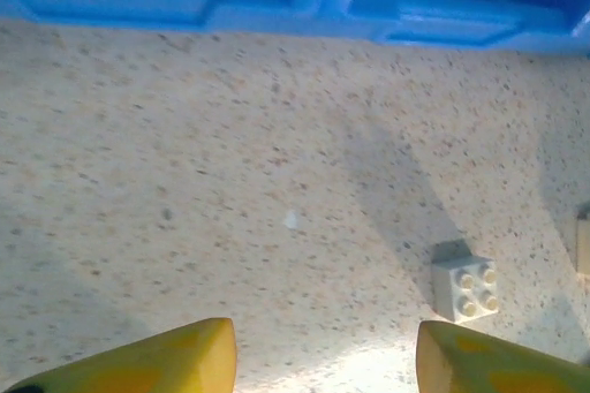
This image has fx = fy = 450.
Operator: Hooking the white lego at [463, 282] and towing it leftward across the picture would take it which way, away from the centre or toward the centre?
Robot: toward the centre
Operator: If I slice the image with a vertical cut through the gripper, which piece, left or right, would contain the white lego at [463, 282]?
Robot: right
